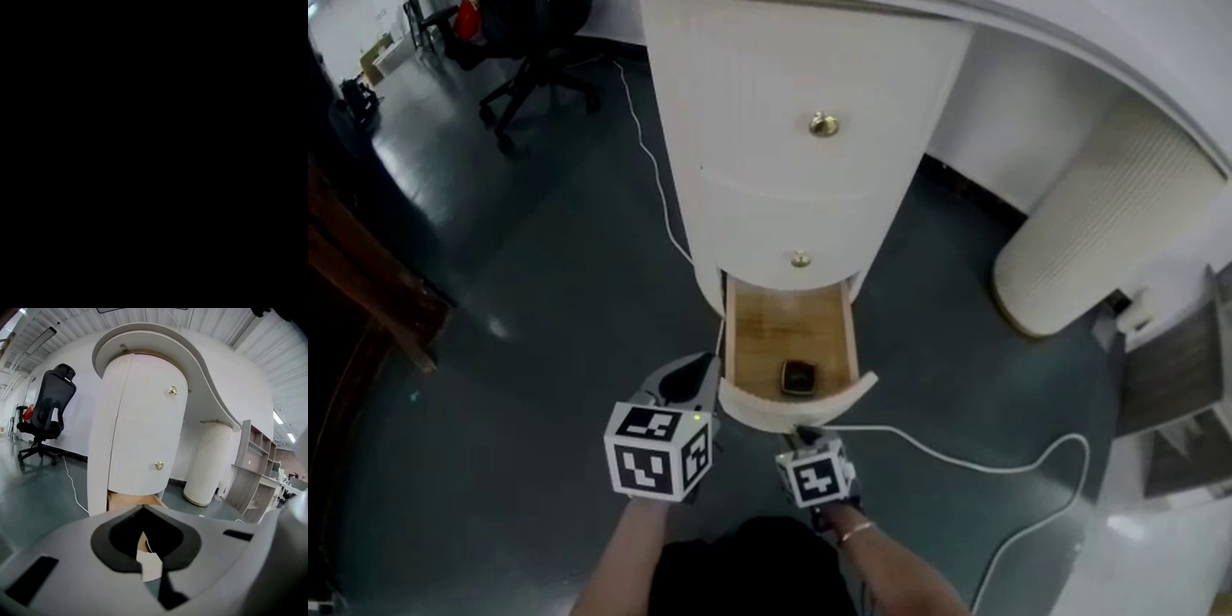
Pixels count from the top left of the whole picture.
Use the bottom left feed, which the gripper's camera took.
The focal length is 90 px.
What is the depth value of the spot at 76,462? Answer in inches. 36.0 in.
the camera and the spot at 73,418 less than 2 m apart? Yep.
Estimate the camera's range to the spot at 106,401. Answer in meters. 0.206 m.
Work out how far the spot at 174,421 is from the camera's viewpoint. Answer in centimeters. 26.9 cm.
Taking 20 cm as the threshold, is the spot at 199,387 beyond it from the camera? Yep.
